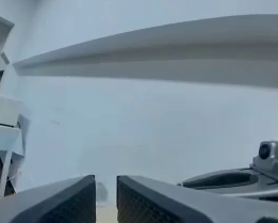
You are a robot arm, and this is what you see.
### So how far away from us is the surface at x=118, y=107 in this picture (inches)?
30.7

### Which is at less depth: the surface at x=124, y=181 or the surface at x=192, y=142?
surface at x=124, y=181

### For my depth test, please say which of the surface at x=157, y=70 and the surface at x=55, y=10 is the farther object.
surface at x=55, y=10

### Depth reading at the surface at x=15, y=84 (inches)?
78.2

